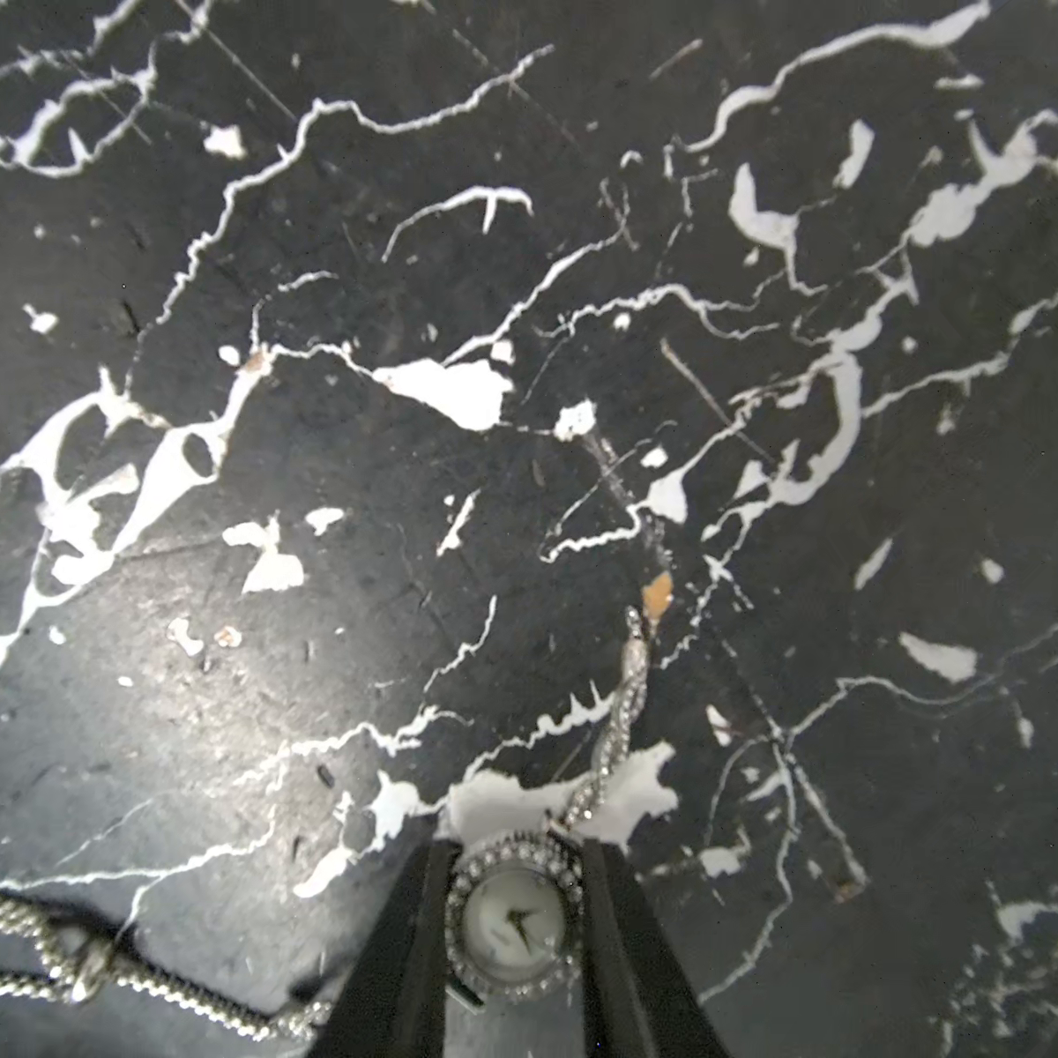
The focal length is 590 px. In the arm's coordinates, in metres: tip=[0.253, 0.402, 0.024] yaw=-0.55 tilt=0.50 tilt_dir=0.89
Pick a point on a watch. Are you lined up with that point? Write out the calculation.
Watch: pixel (512, 920)
Going straight down, the gripper lands at: (553, 877)
Gap right in the picture ≈ -0.006 m
Gap up in the picture ≈ -0.003 m
Picture right, in the arm's axes = (cos(yaw), sin(yaw)) = (cos(-0.55), sin(-0.55)) = (0.853, -0.523)
Picture up, in the arm's axes = (-sin(yaw), cos(yaw)) = (0.523, 0.853)
Move = gap right × picture right + gap up × picture up = -0.006 × (0.853, -0.523) + (-0.003) × (0.523, 0.853) = (-0.007, 0.001) m
New position = tip + move = (0.253, 0.402) + (-0.007, 0.001) = (0.246, 0.403) m
Length of the move = √((-0.007)² + 0.001²) = 0.007 m
Lined up (within 0.02 m)? 0.007 < 0.02, so yes
